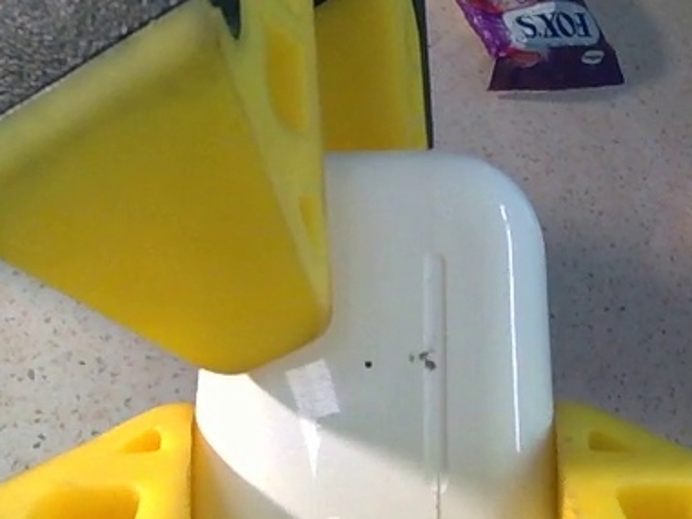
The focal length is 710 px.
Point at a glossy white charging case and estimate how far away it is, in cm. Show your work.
Pixel: (384, 362)
Opposite edges: (197, 382), (553, 382)
Apparent size = 553 - 197 = 356 px
True size ≈ 4.2 cm
Distance = focal length * true size / apparent size = 710 * 4.2 / 356 = 8.4 cm
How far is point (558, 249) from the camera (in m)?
0.44
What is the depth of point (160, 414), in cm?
8.6
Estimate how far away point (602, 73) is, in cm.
54.0
